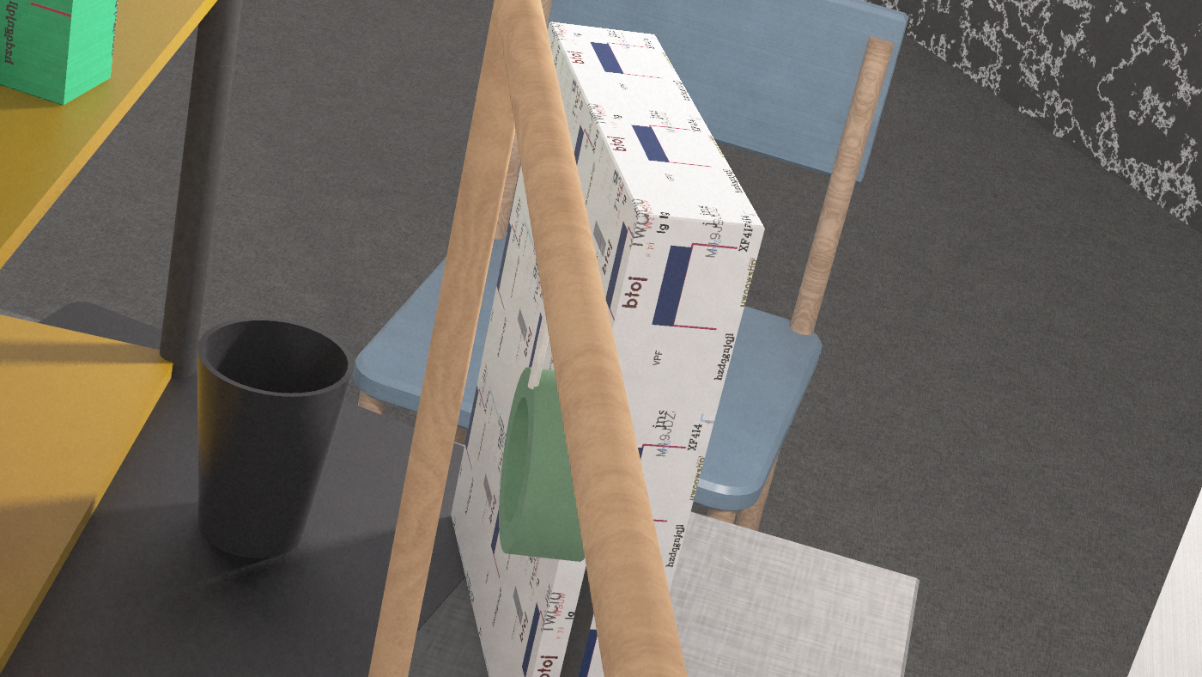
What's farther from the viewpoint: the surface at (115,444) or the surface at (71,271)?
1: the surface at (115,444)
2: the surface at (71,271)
2
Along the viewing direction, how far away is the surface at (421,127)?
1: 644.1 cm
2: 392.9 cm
2
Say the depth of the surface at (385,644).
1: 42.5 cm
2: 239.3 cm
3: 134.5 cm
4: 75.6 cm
4
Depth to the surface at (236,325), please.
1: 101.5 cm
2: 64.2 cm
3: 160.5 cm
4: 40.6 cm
1
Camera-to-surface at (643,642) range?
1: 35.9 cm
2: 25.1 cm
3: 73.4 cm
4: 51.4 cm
1
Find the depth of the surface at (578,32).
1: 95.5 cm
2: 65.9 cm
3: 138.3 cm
1
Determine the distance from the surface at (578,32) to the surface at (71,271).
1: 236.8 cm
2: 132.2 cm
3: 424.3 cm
1
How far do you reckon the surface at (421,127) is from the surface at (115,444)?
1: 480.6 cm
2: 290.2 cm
2
